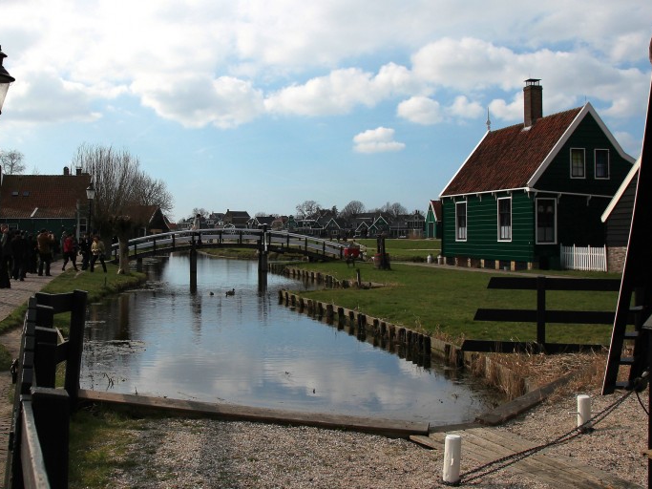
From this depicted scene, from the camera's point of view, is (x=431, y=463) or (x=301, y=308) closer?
(x=431, y=463)

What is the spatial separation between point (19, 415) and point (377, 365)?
990 cm

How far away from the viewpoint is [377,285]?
2439 cm

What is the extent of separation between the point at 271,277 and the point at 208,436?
97.1ft

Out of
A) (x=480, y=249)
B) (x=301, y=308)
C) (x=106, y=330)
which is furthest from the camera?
(x=480, y=249)

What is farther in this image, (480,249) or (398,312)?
(480,249)

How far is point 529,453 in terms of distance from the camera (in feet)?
19.1

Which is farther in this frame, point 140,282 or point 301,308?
point 140,282

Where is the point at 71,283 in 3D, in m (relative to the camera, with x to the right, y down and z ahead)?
(-8.39, 1.27, 22.94)

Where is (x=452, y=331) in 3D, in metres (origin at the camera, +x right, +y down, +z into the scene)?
(2.50, 1.72, 13.58)

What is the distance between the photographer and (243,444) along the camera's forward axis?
252 inches

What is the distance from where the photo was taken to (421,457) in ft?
20.1

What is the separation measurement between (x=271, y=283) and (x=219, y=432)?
2552 cm

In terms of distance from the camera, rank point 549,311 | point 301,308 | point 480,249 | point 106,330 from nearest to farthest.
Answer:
point 549,311, point 106,330, point 301,308, point 480,249

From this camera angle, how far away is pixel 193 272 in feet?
104

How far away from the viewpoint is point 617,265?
77.0ft

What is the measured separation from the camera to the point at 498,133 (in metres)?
32.5

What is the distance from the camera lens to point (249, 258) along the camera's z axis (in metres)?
58.1

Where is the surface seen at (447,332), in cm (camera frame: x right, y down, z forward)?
(239, 174, 1358)

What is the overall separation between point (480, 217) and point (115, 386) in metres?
22.2

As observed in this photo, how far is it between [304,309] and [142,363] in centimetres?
924

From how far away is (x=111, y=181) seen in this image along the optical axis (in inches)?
2225

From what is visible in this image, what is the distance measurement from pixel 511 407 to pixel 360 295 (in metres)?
14.1
